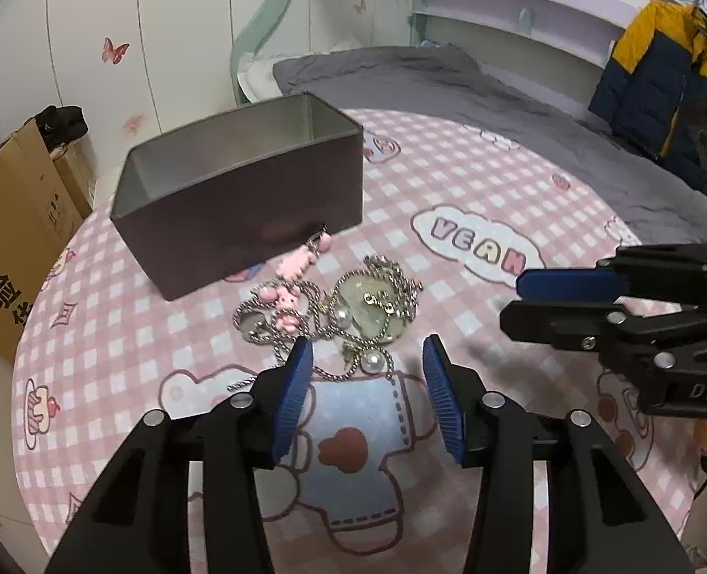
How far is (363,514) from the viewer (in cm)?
9.8

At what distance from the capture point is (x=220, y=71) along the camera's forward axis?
984 millimetres

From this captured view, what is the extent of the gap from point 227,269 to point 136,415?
100 millimetres

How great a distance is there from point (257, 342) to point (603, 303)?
15.4 centimetres

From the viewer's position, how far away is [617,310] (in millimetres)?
77

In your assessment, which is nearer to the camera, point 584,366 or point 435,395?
point 435,395

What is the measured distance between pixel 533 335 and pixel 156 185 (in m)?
0.253

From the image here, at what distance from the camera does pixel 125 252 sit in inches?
7.32

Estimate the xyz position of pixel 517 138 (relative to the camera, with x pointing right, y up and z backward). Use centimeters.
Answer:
(45.9, 41.1, -69.3)

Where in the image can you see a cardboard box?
(11, 219)

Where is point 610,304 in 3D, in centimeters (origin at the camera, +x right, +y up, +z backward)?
(9.3, -0.8, -8.2)

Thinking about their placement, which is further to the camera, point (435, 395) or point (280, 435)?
point (435, 395)

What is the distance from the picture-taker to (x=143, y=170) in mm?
169

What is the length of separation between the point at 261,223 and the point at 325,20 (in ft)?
5.098

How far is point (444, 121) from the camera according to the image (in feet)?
1.029

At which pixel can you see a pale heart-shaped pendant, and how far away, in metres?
(373, 310), 0.149 metres

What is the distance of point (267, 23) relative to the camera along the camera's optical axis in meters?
0.916

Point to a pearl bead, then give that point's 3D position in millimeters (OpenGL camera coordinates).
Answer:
[372,360], at (9, -35, -141)

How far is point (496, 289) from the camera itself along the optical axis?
0.540 feet

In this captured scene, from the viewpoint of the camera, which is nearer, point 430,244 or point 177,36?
point 430,244
